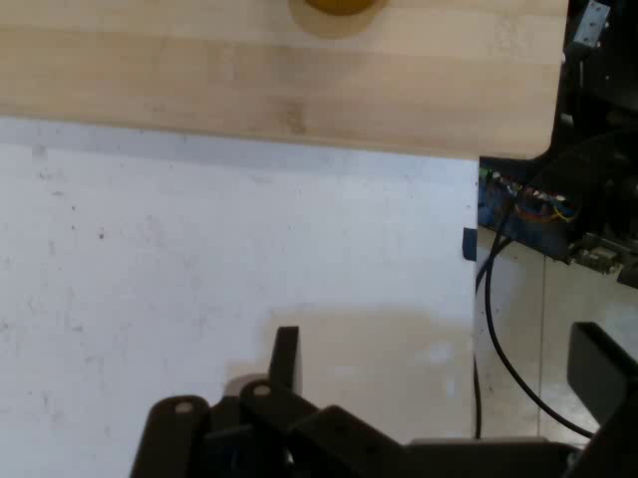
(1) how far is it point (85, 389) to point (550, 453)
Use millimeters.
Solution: 312mm.
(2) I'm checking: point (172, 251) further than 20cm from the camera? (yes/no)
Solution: Yes.
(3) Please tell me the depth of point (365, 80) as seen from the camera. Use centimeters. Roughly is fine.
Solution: 30cm.
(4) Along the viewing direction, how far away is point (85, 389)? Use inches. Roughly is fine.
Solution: 14in.
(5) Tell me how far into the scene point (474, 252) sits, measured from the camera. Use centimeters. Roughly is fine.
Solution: 33cm.
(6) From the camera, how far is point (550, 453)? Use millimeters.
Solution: 105mm.
